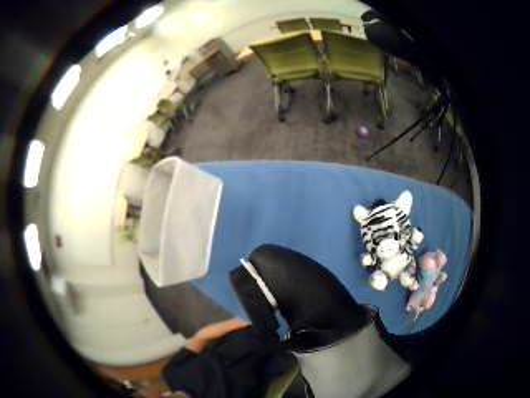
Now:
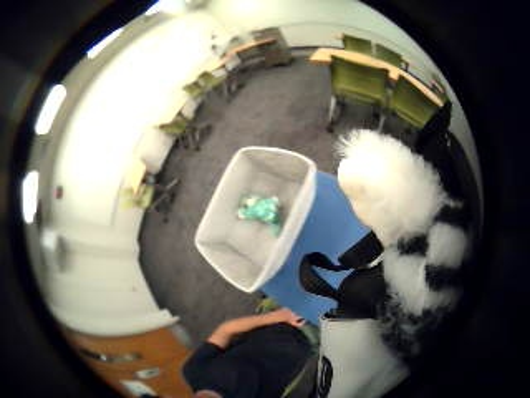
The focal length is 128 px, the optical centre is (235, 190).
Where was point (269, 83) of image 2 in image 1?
[222, 94]
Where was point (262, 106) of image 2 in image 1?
[219, 118]
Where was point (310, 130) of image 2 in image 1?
[264, 125]
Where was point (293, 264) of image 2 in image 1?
[222, 265]
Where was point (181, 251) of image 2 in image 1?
hidden
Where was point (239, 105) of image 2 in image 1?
[199, 122]
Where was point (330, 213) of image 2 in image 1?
[240, 202]
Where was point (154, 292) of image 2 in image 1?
[166, 319]
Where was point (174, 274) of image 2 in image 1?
[177, 298]
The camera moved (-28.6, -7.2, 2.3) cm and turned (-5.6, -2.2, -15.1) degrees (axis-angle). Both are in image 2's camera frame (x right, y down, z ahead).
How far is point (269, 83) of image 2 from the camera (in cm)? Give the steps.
In image 1: (222, 94)
Lens distortion: too large to triangulate
Estimated depth ≈ 200.4 cm
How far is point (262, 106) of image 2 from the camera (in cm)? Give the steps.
In image 1: (219, 118)
Lens distortion: too large to triangulate
Estimated depth ≈ 184.9 cm
